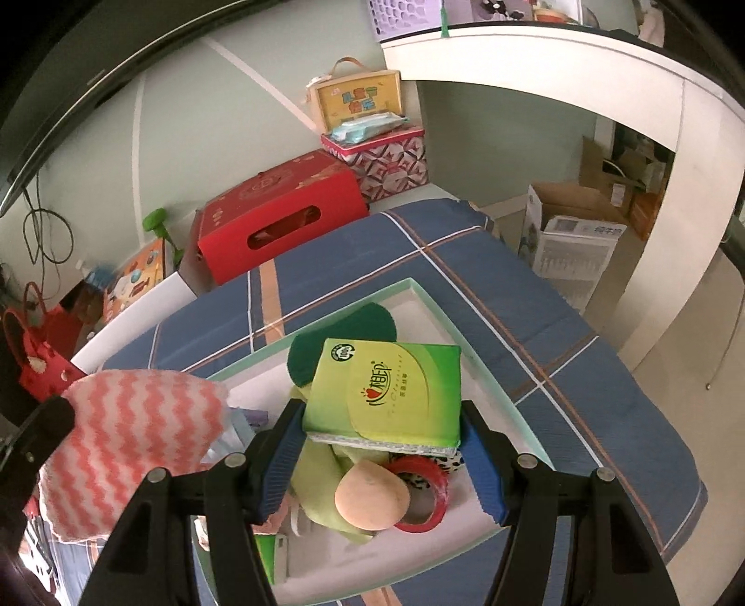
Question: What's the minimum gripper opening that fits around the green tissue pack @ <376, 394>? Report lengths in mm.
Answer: It measures about 60 millimeters.

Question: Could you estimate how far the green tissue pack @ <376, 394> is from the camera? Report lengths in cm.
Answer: I'd say 11.0 centimeters.

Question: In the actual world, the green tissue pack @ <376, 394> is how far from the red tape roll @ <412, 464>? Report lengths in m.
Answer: Around 0.096 meters.

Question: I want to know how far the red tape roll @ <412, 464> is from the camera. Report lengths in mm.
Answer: 176 millimeters, roughly.

